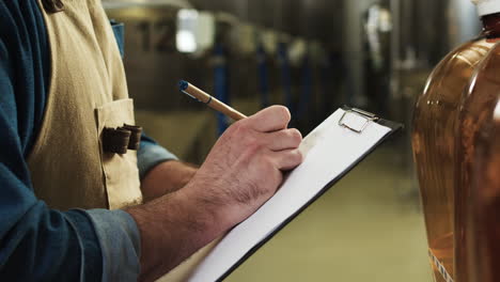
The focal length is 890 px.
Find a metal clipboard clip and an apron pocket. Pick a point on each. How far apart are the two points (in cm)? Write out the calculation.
Metal clipboard clip: pixel (360, 114), depth ≈ 87.5 cm
Apron pocket: pixel (119, 162), depth ≈ 107.6 cm
Offset in the image plane ≈ 27.3 cm
Depth offset = 107.6 − 87.5 = 20.1 cm
Straight-line distance = √(offset in the image plane² + depth offset²) = √(27.3² + 20.1²) = 33.9 cm
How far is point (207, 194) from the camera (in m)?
0.930
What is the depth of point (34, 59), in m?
0.924
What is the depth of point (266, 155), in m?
0.941
